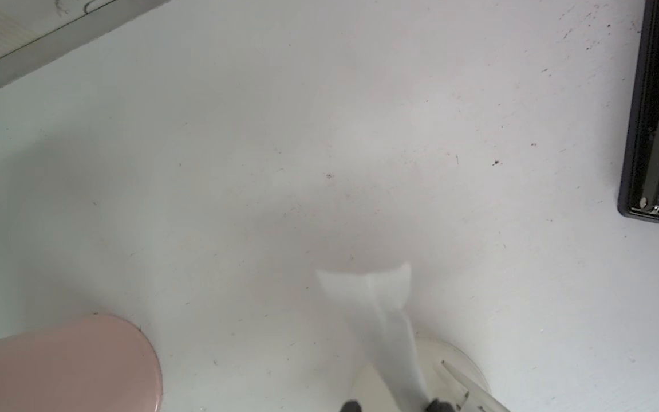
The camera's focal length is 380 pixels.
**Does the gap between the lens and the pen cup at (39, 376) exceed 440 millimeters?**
no

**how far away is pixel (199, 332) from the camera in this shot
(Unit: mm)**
278 millimeters

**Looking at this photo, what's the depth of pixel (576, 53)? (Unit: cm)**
22.4 centimeters

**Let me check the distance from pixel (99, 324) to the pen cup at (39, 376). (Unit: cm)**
6.2 centimeters

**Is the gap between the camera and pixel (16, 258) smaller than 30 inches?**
yes

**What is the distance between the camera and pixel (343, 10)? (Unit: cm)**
26.9 centimeters

